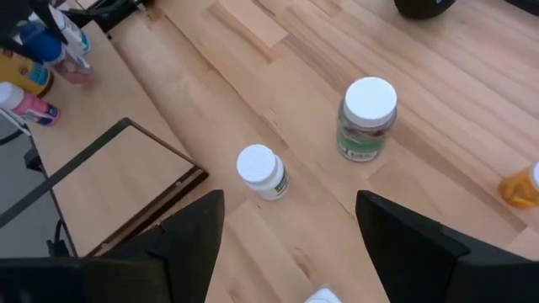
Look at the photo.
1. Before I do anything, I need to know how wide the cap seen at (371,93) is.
4.9 cm.
